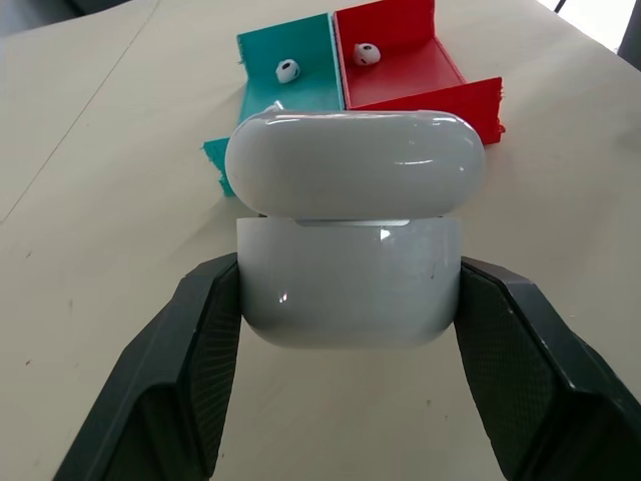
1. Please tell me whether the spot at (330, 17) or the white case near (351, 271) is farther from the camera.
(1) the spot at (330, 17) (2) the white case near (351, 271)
(1)
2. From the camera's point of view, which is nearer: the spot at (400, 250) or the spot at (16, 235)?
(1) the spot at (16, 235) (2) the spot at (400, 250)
(2)
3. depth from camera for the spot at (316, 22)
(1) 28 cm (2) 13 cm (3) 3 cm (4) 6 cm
(1)
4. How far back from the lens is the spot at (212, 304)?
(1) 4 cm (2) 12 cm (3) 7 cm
(3)
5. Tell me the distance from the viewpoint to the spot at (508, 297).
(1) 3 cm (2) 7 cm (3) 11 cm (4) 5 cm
(2)
